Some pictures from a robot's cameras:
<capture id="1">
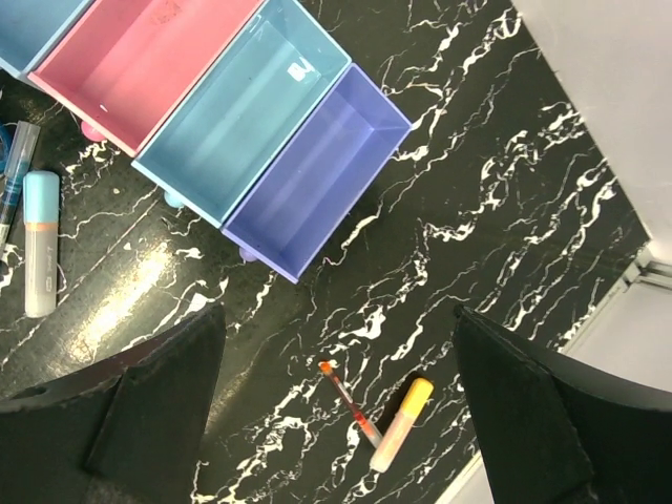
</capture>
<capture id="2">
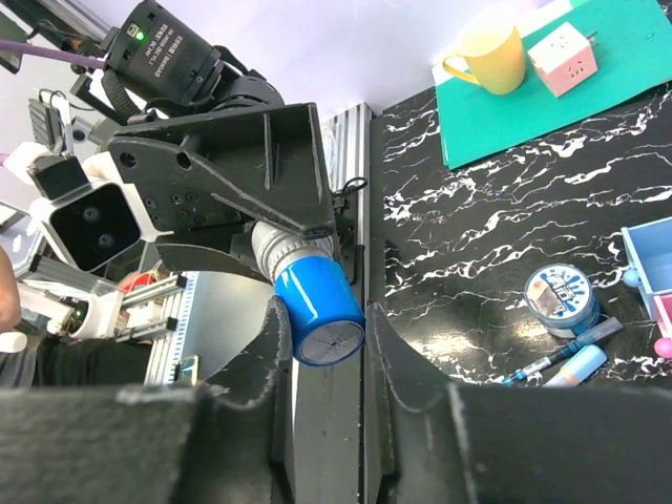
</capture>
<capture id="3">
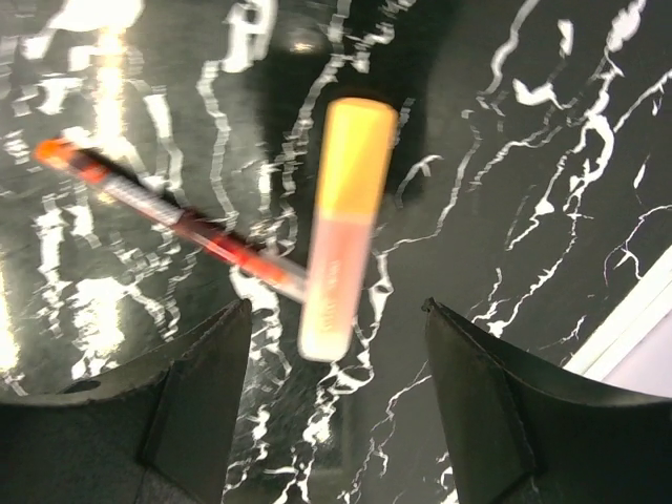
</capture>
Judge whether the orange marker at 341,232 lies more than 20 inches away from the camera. No.
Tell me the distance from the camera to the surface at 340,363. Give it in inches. 9.2
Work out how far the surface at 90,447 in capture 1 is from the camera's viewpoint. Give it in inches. 2.7
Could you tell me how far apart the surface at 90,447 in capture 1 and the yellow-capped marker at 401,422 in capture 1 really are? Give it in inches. 17.9
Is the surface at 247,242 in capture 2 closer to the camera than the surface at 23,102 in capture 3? No.
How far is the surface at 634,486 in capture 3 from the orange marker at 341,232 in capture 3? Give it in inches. 5.0
